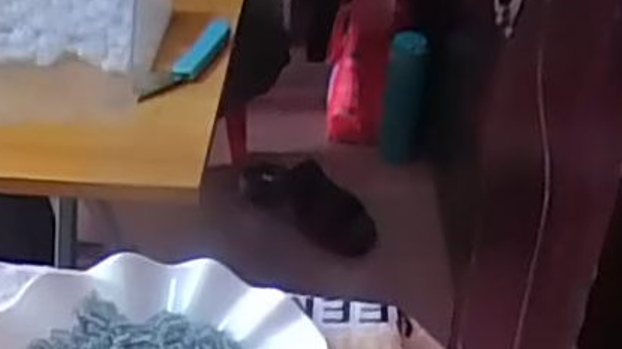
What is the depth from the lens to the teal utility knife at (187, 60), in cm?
78.3
